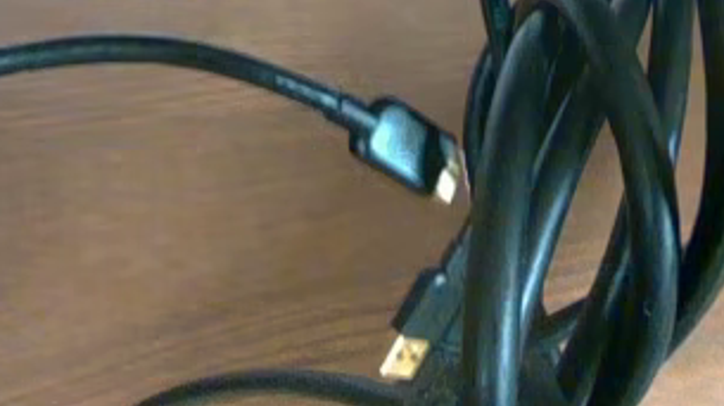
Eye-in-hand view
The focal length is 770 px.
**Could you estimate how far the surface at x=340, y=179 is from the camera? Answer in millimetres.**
Depth: 479 mm.

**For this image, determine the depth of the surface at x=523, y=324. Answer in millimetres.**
Somewhere near 82 mm.

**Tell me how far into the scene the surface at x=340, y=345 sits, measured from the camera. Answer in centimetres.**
Maybe 43.5 cm.

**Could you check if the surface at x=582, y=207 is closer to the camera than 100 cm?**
Yes

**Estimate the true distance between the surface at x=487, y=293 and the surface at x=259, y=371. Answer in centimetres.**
It comes to 35.7 cm.

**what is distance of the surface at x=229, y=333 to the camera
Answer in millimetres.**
Looks like 431 mm.

